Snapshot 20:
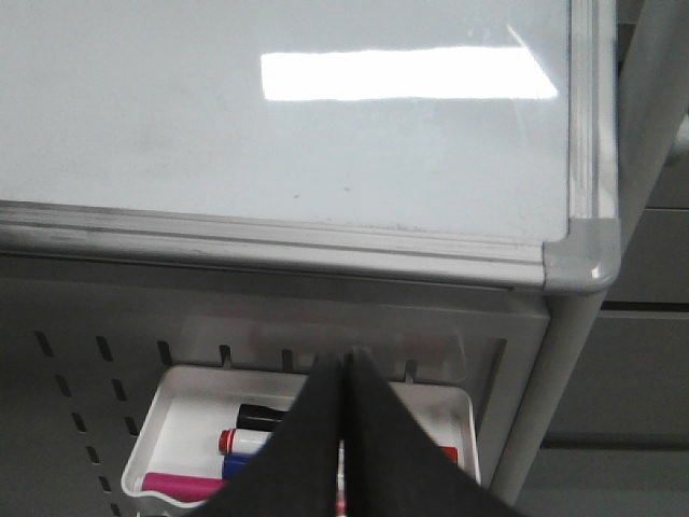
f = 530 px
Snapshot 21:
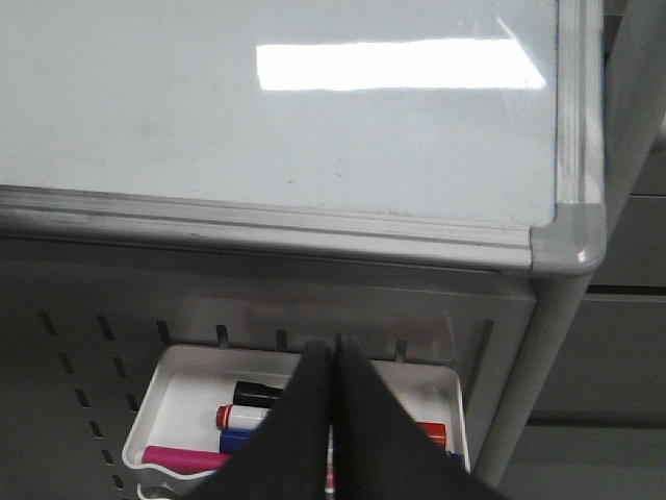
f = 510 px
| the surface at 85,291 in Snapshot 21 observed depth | 31 centimetres |
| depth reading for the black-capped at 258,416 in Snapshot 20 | 34 centimetres |
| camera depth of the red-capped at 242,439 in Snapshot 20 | 33 centimetres |
